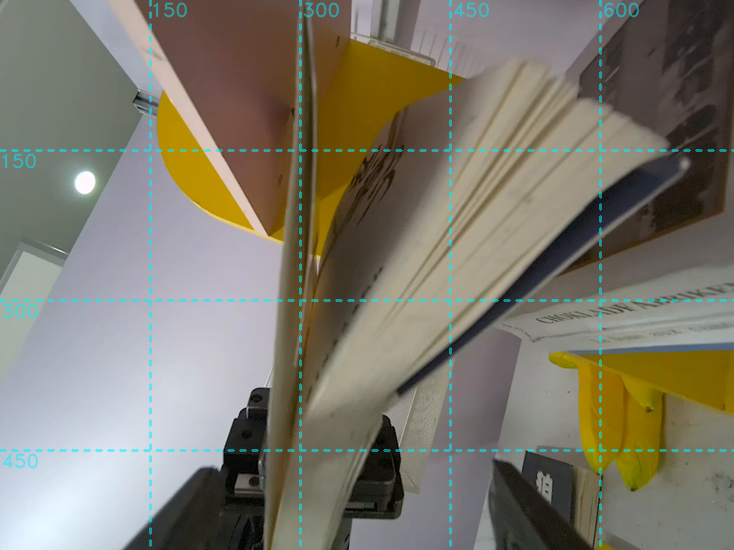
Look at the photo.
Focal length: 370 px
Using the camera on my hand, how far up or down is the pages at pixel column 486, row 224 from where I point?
Up by 64 mm.

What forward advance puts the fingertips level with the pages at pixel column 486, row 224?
Approximately 5 mm.

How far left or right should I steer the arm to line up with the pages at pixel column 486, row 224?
Right by 25 mm.

